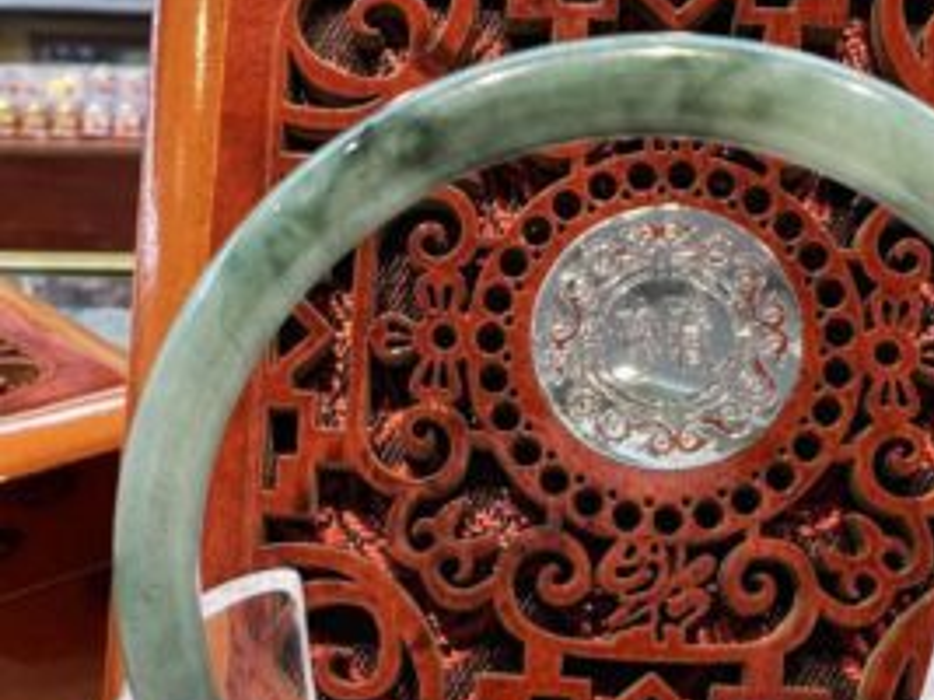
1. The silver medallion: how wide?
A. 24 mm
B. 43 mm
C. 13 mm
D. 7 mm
A. 24 mm
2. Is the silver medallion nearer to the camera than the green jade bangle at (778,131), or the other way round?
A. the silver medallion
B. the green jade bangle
B. the green jade bangle
